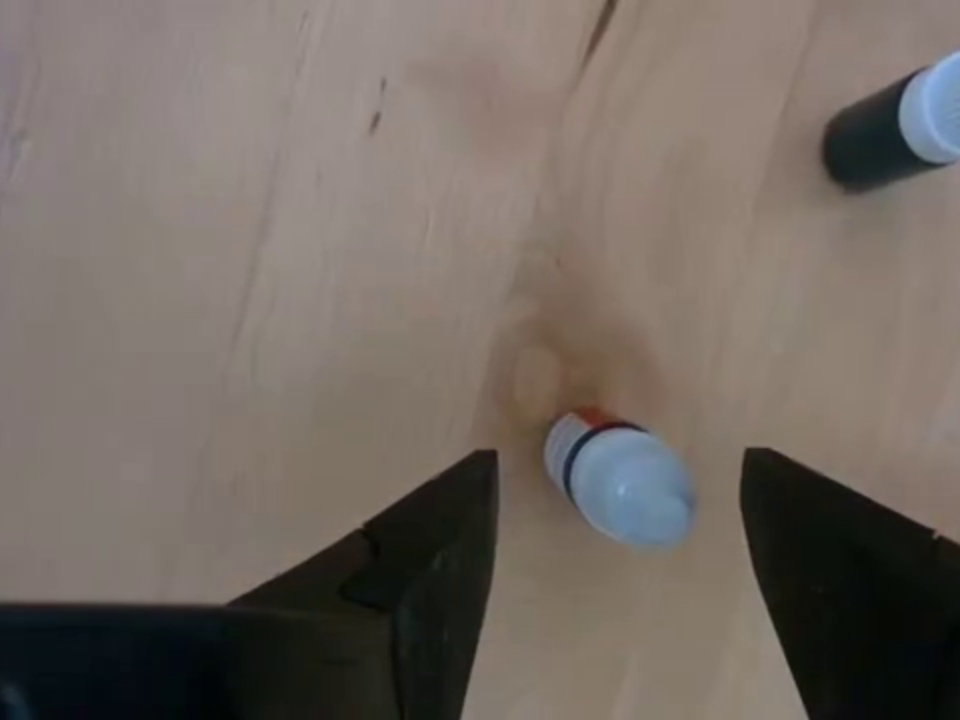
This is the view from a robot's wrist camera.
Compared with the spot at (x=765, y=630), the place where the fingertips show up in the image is higher.
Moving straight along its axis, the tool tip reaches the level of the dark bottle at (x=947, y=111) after 2.1 cm.
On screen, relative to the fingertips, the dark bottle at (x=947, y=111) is higher.
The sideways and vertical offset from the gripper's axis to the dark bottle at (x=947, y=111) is 5.8 cm right and 5.9 cm up.
